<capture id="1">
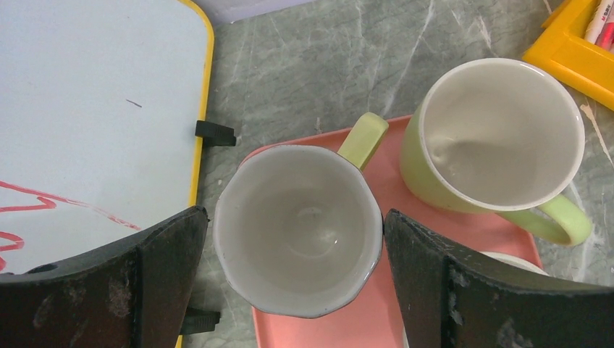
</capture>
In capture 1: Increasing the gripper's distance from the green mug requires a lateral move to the left.
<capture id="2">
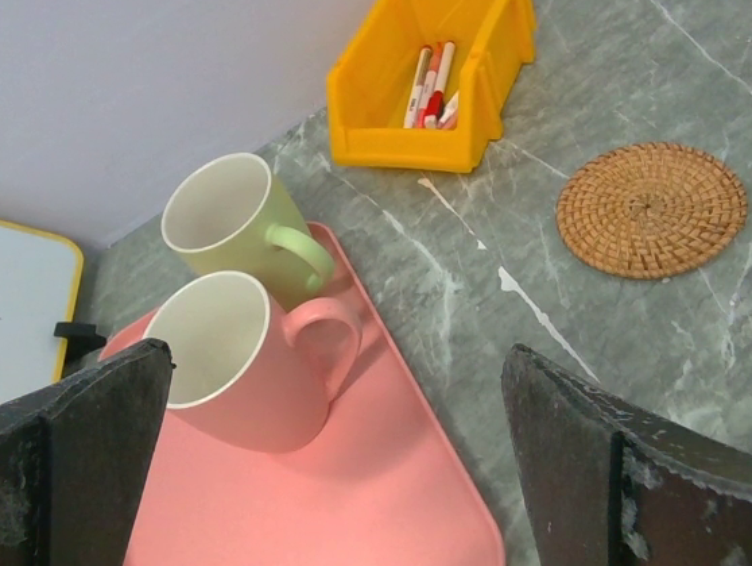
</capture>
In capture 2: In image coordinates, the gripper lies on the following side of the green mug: right.
